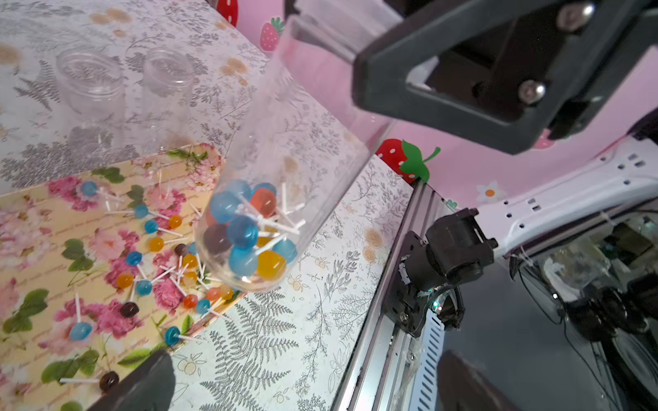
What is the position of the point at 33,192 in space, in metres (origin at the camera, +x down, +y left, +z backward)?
(-0.013, 0.302, -0.260)

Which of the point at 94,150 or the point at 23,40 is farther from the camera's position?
the point at 23,40

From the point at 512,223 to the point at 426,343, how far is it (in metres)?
0.208

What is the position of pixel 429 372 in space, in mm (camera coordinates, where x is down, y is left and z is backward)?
(226, -144, -414)

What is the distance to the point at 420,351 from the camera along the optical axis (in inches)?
16.67

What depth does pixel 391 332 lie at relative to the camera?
0.417 m

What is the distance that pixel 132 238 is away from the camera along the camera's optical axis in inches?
11.49

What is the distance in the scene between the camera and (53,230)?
25.7 cm

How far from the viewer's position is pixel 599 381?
61.3cm

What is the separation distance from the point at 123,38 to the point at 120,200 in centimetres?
32.5

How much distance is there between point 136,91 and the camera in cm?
40.7

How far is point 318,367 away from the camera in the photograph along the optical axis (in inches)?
13.03

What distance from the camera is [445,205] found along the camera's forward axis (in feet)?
2.320

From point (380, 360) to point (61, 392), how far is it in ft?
1.108

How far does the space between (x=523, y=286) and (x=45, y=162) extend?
2.926ft

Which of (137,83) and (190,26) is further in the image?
(190,26)

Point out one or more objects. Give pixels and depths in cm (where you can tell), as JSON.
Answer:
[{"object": "bench", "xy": [266, 353], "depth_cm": 30.7}, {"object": "clear jar", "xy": [300, 119]}, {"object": "tray", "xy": [30, 272], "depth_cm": 23.2}]

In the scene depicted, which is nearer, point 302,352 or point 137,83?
point 302,352
